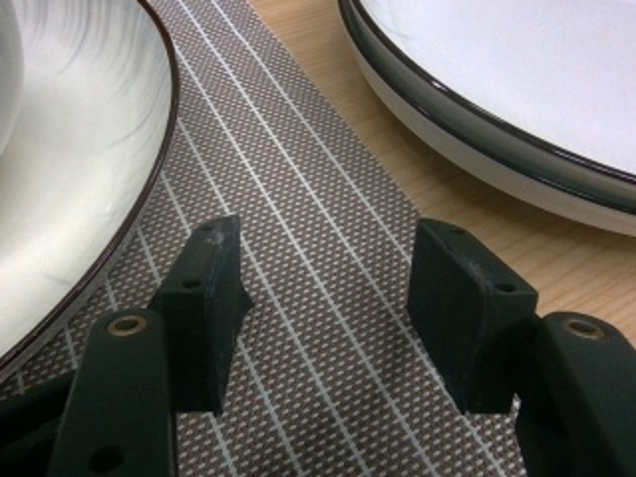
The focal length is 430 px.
What is the Euclidean distance between point (x=358, y=167) and point (x=543, y=118)? In inches, please. Reply in plain English.
=> Straight line: 2.3 inches.
What is the Euclidean distance between point (x=503, y=92) and point (x=78, y=94)? In inches, please. Reply in plain English.
=> Straight line: 5.5 inches.
What is the Euclidean distance between point (x=334, y=126) and point (x=56, y=390)? In inches, please. Reply in plain English.
=> Straight line: 4.5 inches.
Is point (x=334, y=126) less than 8.3 inches from the camera? True or false?
=> true
Point (x=56, y=390) or point (x=543, y=118), farther from camera? Reply in plain English.
=> point (x=543, y=118)
In this picture, how far from the camera is point (x=78, y=94)? In inches, please. Reply in plain English.
=> Somewhere near 5.4 inches.
Estimate how far from the lens point (x=503, y=92) is. In inches, please. Reply in plain English.
=> Close to 5.7 inches.
